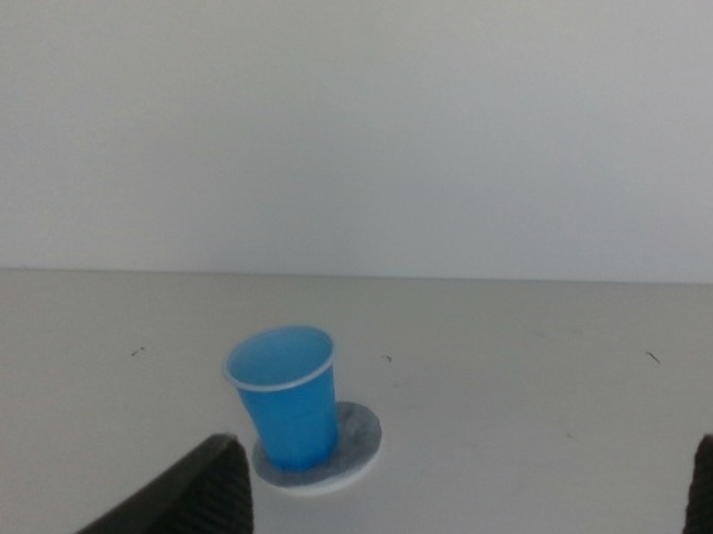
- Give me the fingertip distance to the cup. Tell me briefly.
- It measures 38.4 cm.
